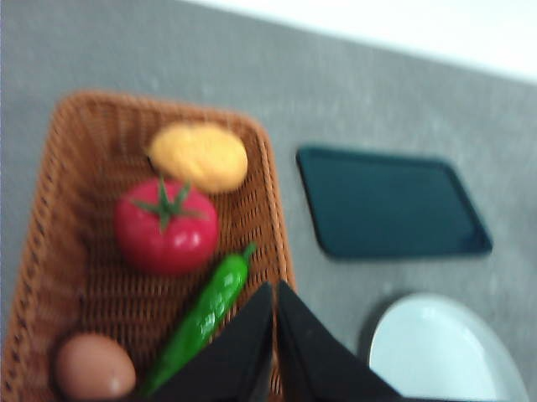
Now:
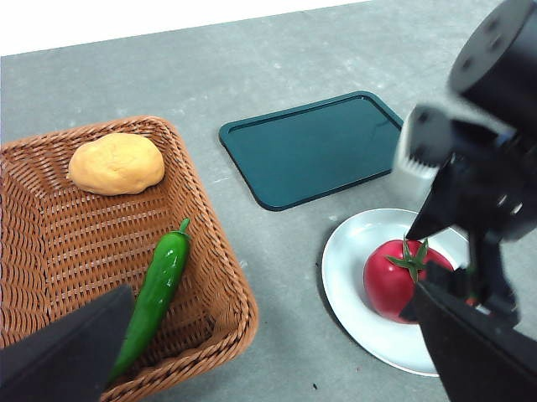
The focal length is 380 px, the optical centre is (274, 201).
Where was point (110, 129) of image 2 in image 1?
[205, 118]
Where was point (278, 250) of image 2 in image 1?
[327, 307]
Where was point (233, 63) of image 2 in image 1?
[327, 80]
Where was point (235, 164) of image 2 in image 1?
[305, 192]
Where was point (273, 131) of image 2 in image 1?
[350, 170]
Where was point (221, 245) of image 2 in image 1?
hidden
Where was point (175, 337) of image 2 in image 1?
hidden
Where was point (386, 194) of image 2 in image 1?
[443, 282]
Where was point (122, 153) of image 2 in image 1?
[214, 151]
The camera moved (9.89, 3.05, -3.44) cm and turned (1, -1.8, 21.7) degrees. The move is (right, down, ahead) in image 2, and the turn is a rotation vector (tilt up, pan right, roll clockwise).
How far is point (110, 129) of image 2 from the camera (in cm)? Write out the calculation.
Match in image 1: (205, 118)
Lens distortion: small
With the camera's turn undone = (205, 118) rotated by (-1, 1.8, -21.7) degrees = (193, 154)
Disparity in x = 193 − 110 = 83 px
Pixels from centre = 193 − 274 = -81 px
Depth = (focal length × move right − pixels from centre × move ahead) / disparity = (380 × 9.89 − (-81) × (-3.44)) / 83 = (3758.2 − 278.64) / 83 = 3479.56 / 83 = 41.9 cm
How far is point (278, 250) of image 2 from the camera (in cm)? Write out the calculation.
Match in image 1: (327, 307)
Lens distortion: small
With the camera's turn undone = (327, 307) rotated by (-1, 1.8, -21.7) degrees = (376, 285)
Disparity in x = 376 − 278 = 98 px
Pixels from centre = 376 − 274 = 102 px
Depth = (focal length × move right − pixels from centre × move ahead) / disparity = (380 × 9.89 − 102 × (-3.44)) / 98 = (3758.2 − (-350.88)) / 98 = 4109.08 / 98 = 41.9 cm
